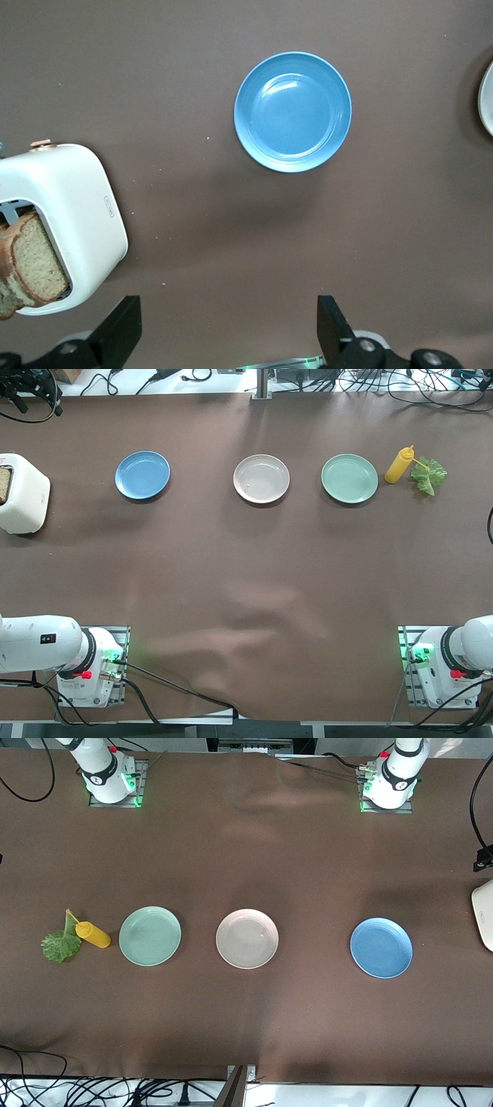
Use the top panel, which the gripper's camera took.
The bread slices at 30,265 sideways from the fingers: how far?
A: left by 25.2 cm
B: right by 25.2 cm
A
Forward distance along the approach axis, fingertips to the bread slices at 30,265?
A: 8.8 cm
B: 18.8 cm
B
